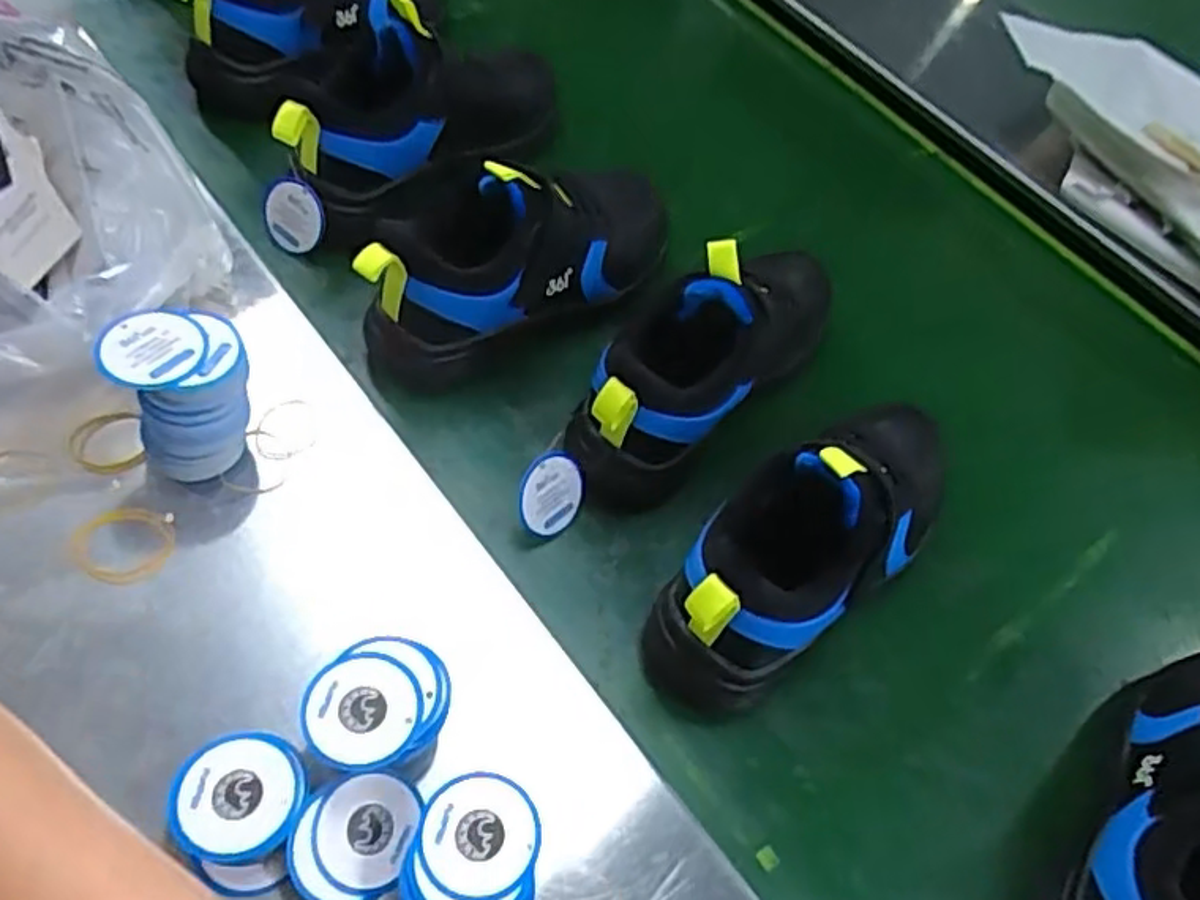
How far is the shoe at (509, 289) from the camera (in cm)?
56.4
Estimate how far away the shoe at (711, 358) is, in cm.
55.0
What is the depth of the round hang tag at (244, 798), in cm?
37.4
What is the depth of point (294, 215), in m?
0.599
